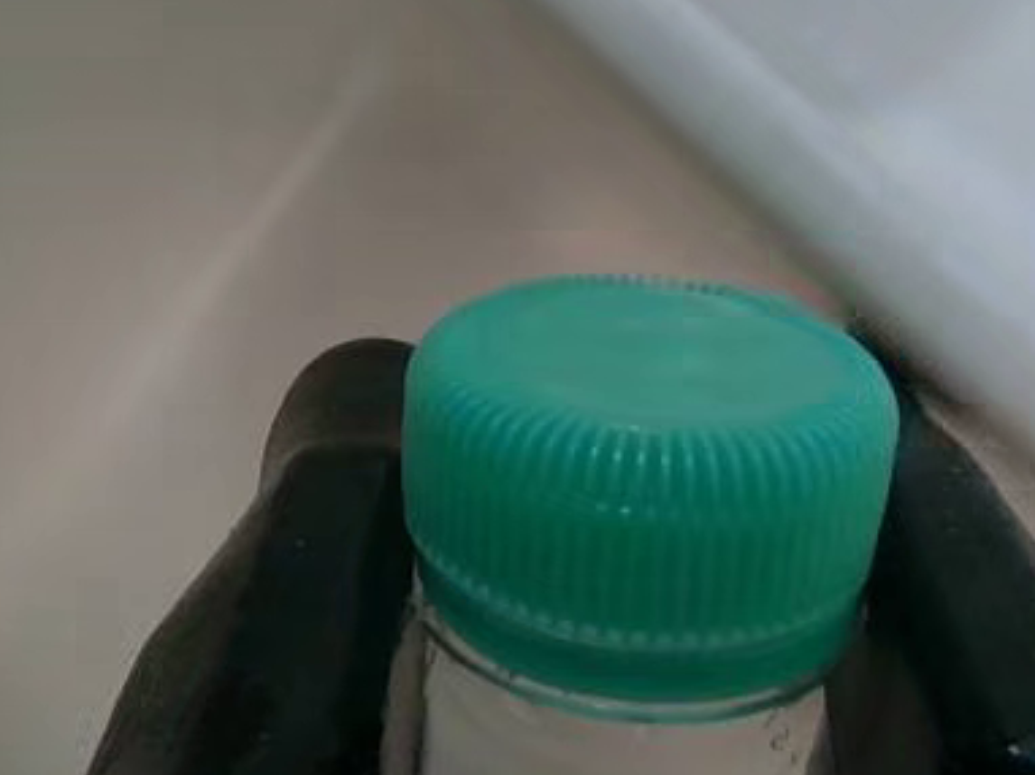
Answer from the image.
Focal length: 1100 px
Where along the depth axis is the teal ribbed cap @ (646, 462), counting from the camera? The teal ribbed cap @ (646, 462) sits about 6.0cm away.
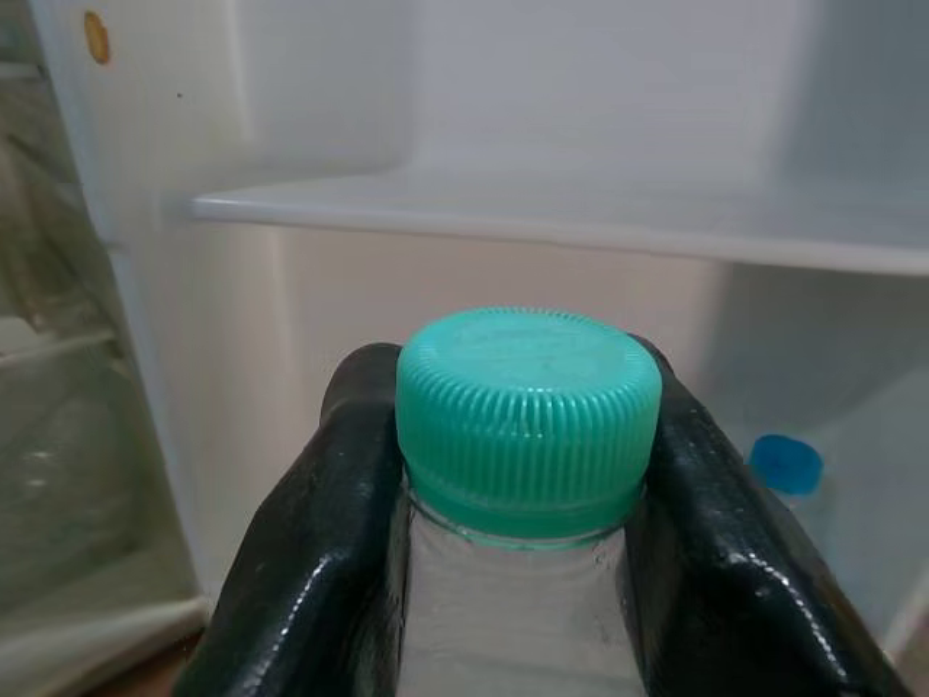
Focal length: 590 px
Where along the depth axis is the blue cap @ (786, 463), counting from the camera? The blue cap @ (786, 463) sits about 26.2cm away.
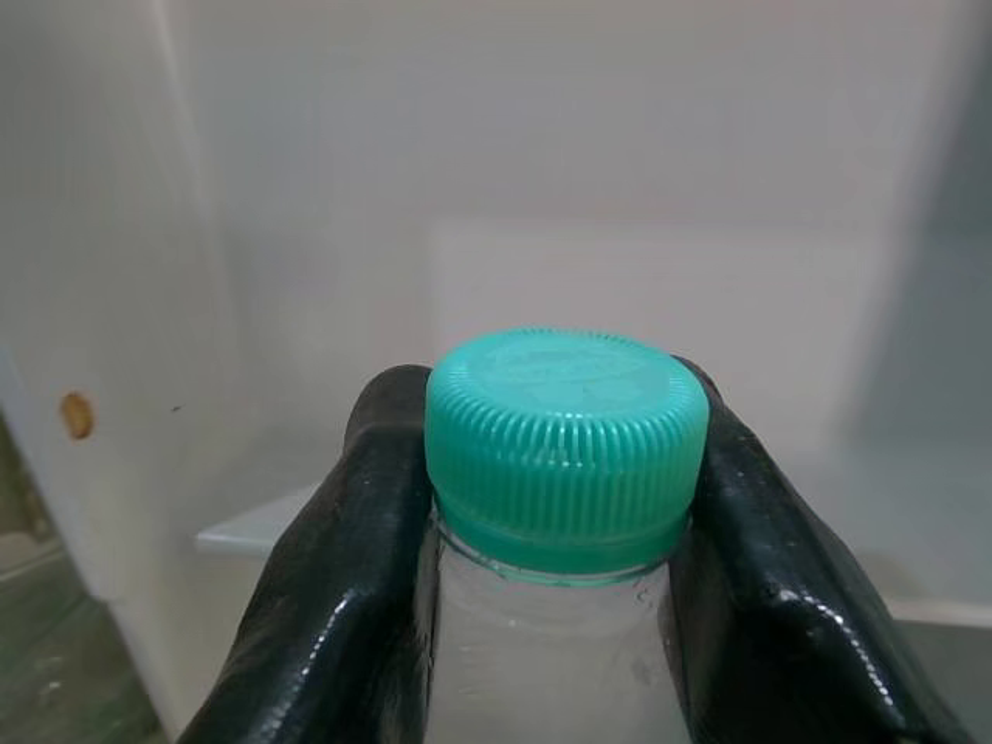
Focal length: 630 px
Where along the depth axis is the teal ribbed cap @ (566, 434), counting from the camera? The teal ribbed cap @ (566, 434) sits about 5.9cm away.
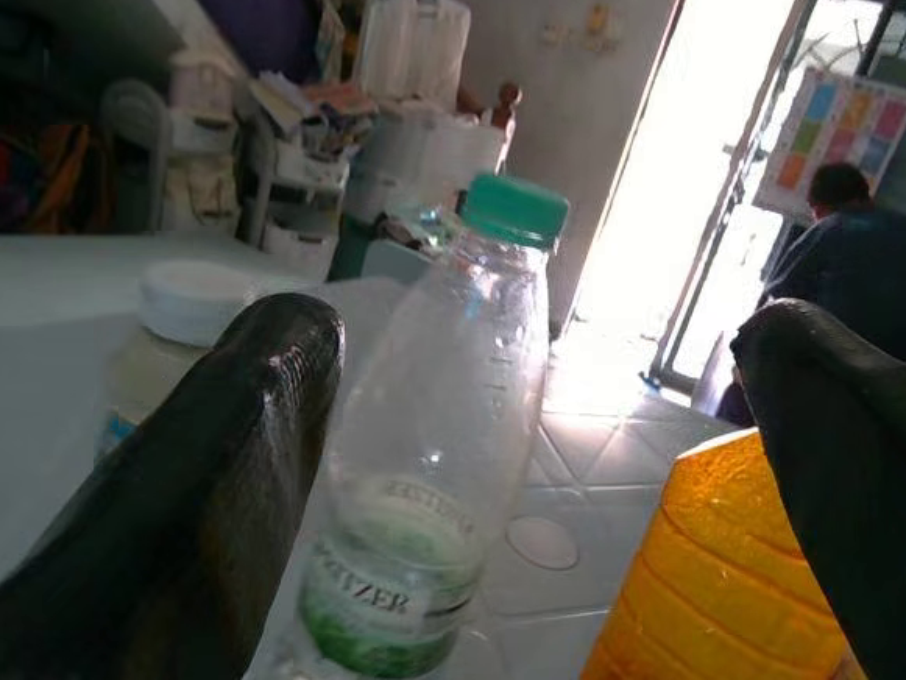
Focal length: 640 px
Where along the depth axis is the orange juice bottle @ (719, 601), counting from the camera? The orange juice bottle @ (719, 601) sits about 17.7cm away.
